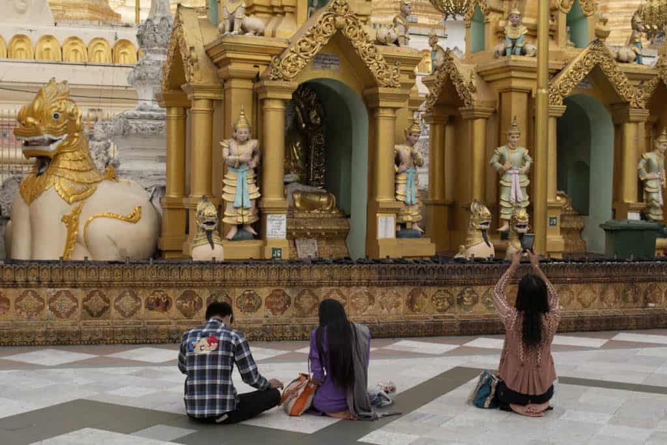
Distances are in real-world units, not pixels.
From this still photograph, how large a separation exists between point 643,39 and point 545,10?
54.0 ft

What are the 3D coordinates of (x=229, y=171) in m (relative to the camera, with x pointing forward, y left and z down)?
(11.69, 1.27, -0.63)

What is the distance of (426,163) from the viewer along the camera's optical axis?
69.1ft

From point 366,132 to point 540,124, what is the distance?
2330 mm

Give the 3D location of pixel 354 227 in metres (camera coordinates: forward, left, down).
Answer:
(13.11, -0.29, 0.06)

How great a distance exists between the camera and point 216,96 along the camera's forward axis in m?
12.3

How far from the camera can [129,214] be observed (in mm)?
11984

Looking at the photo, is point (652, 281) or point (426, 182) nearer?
point (652, 281)

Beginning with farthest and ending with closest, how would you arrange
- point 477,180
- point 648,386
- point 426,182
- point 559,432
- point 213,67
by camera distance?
point 426,182 > point 477,180 > point 213,67 > point 648,386 > point 559,432

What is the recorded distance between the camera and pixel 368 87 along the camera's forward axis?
12.5 metres

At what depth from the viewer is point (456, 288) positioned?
10.2m

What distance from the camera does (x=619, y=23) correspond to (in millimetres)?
29141

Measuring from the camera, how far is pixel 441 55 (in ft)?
50.8

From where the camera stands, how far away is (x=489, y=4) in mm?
15367

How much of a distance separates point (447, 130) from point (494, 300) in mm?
9352

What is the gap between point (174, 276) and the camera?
940 cm

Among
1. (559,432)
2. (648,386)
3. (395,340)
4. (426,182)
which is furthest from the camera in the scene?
(426,182)

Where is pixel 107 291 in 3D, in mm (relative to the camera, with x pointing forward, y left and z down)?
(9320, 2208, 673)

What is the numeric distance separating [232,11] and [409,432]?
7164 millimetres

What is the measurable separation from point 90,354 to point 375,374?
270 cm

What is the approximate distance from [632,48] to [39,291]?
1078 cm

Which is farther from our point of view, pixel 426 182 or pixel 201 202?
pixel 426 182

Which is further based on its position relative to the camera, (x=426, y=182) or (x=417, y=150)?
(x=426, y=182)
